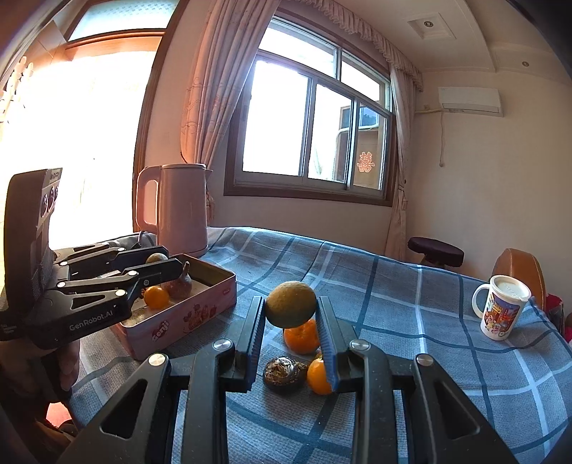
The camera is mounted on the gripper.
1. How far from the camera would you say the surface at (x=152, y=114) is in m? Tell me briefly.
It's roughly 0.858 m from the lens.
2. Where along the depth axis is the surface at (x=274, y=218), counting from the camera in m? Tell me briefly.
Estimated at 1.499 m.
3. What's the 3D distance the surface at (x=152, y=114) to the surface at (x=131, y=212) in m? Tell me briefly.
Somewhere around 0.563 m.
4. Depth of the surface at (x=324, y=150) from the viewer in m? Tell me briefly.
Close to 1.694 m.
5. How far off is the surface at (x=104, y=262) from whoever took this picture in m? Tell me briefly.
It's 0.147 m away.
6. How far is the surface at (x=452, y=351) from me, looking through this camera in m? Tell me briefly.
That's 0.232 m.
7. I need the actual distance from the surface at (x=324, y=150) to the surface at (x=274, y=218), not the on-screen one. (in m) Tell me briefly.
approx 0.750 m
